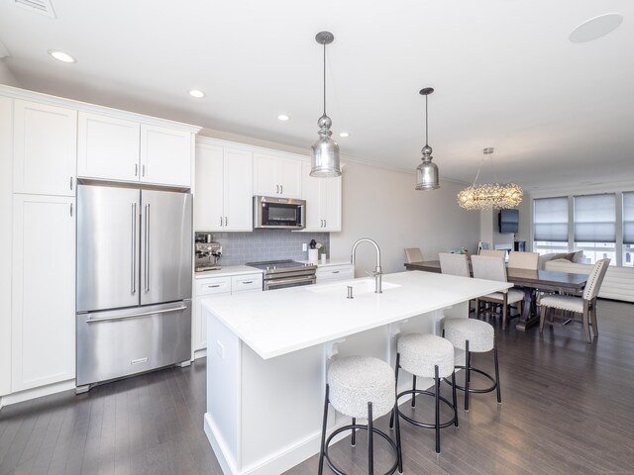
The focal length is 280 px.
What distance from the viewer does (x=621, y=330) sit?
3945 mm

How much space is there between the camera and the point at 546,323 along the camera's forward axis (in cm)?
432

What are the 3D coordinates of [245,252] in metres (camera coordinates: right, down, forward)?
(-1.00, 0.21, 3.98)

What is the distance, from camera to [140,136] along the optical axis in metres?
2.76

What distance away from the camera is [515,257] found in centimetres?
494

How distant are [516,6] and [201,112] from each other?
2.92 m

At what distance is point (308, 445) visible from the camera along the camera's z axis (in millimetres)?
1735

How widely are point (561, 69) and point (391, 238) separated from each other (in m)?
3.77

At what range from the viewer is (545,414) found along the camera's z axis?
213 cm

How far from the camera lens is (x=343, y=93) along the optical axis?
108 inches

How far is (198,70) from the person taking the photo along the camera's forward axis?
7.79 ft

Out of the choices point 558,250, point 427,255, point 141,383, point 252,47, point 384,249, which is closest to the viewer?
point 252,47

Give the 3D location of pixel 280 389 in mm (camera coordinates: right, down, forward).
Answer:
(-207, 871, 1632)

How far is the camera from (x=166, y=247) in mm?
2840

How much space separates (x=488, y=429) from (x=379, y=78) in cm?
284

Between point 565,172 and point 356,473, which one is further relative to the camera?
point 565,172

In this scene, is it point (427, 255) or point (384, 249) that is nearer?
point (384, 249)

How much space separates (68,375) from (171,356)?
2.59ft

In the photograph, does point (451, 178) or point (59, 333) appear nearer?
point (59, 333)

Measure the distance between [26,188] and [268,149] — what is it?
7.94 feet

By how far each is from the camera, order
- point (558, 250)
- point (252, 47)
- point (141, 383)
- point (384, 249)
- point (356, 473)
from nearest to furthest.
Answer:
1. point (356, 473)
2. point (252, 47)
3. point (141, 383)
4. point (384, 249)
5. point (558, 250)

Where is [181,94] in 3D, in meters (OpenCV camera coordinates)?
(-1.32, -1.40, 2.79)

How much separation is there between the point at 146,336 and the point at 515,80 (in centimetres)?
410
